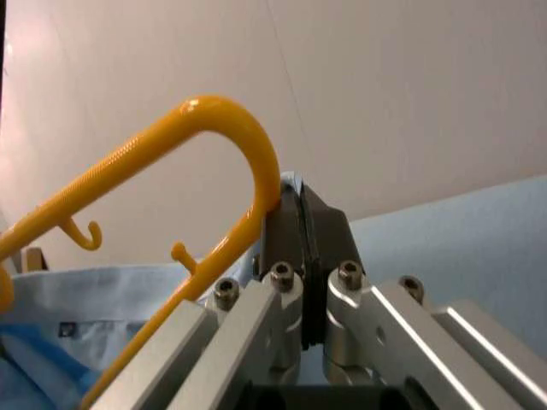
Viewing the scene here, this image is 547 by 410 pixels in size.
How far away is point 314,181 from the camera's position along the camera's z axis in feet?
2.019

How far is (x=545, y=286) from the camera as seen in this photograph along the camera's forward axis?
12.58 inches
